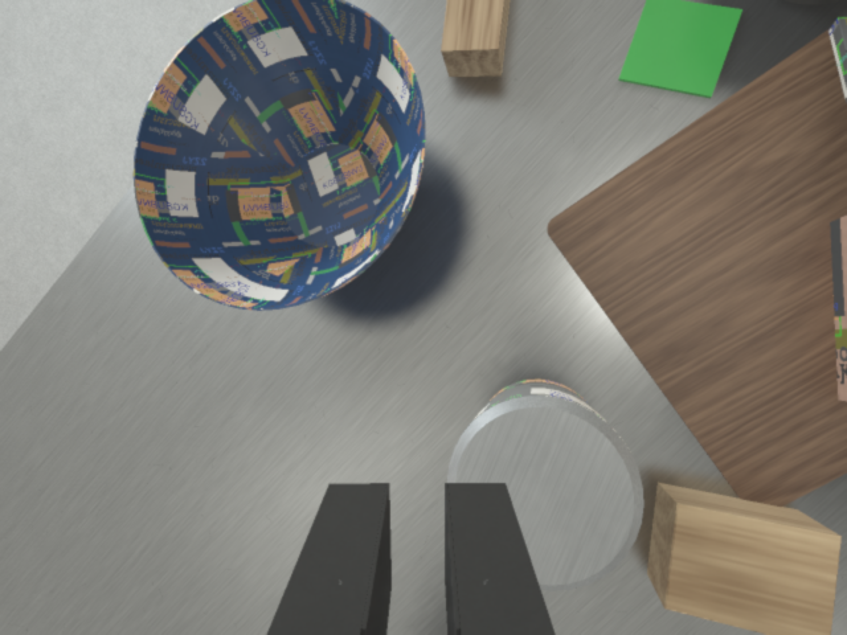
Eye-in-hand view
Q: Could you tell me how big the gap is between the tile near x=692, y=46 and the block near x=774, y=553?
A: 0.23 m
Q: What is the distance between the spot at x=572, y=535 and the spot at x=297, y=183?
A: 0.27 m
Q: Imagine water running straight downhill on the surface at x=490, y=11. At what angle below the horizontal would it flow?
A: 0 degrees
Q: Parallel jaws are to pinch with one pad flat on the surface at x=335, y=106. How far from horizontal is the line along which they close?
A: 39 degrees
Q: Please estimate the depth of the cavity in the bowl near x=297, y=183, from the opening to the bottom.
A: 0.08 m
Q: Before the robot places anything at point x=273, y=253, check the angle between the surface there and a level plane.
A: 51 degrees
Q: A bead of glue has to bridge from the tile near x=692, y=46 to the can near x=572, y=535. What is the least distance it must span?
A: 0.19 m
